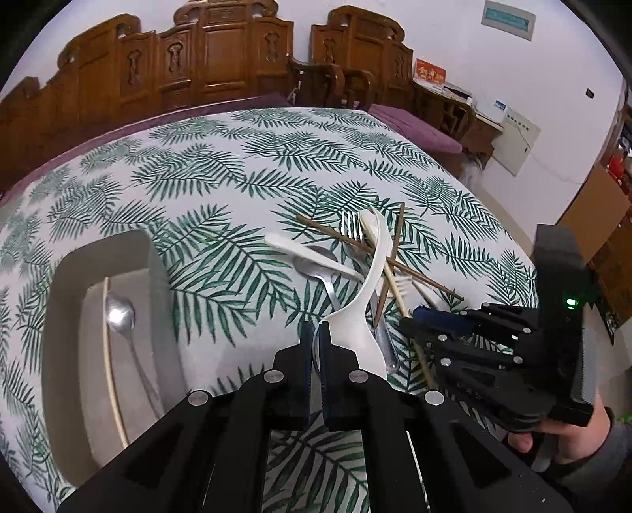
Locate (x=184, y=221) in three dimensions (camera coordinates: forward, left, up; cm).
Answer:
(25.9, 15.9, 5.7)

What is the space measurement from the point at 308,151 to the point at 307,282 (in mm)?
279

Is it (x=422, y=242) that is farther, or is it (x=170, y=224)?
(x=422, y=242)

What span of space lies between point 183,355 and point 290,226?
0.584 feet

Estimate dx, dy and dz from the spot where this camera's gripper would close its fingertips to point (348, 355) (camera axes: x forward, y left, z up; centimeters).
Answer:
(-3.4, -1.4, -0.2)

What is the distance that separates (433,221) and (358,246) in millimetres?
154

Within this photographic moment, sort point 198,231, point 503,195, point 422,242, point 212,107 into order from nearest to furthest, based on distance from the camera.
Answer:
point 198,231 < point 422,242 < point 212,107 < point 503,195

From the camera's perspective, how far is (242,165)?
347 millimetres

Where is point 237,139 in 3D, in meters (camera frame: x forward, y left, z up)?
(0.409, 0.152, 0.253)

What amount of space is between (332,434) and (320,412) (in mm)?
20

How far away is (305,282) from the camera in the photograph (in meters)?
0.232

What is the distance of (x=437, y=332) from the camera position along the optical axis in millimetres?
172

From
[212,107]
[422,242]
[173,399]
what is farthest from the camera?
[212,107]

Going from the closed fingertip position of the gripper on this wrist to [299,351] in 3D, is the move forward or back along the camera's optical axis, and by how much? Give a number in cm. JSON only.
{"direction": "back", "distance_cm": 3.1}

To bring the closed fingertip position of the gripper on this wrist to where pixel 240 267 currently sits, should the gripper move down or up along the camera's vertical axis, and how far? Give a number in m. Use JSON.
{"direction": "up", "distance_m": 0.036}

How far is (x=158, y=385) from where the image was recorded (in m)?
0.108

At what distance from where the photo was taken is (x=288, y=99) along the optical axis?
3.095ft

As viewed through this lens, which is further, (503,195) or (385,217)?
(503,195)

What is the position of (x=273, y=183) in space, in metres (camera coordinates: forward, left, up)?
(0.325, 0.059, 0.120)

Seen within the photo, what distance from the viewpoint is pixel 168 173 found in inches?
12.54

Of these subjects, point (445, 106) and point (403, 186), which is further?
point (445, 106)

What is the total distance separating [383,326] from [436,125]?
1.437 meters

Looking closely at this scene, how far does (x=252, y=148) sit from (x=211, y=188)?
0.448 feet

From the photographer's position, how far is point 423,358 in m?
0.192

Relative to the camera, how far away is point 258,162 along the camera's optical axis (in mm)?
355

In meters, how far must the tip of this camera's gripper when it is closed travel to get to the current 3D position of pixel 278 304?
0.090

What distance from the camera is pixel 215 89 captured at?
2.858 feet
